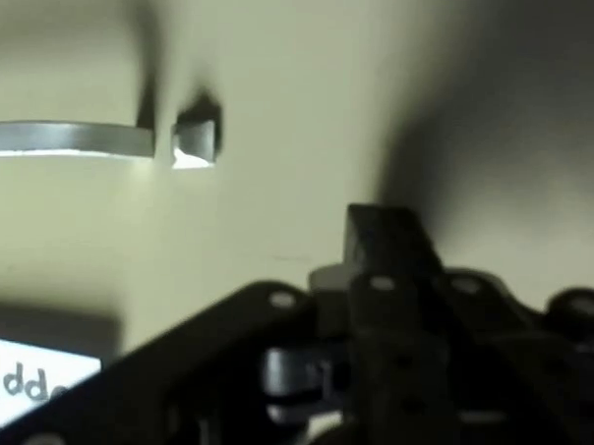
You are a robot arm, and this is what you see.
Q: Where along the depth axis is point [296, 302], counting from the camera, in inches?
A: About 4.7 in.
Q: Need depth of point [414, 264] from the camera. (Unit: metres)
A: About 0.140 m.
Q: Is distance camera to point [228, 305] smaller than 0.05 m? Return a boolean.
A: False
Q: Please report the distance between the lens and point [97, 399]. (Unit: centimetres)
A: About 9.4 cm.
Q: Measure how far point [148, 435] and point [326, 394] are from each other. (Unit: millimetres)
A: About 44 mm.
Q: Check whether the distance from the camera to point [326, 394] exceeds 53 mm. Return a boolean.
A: True
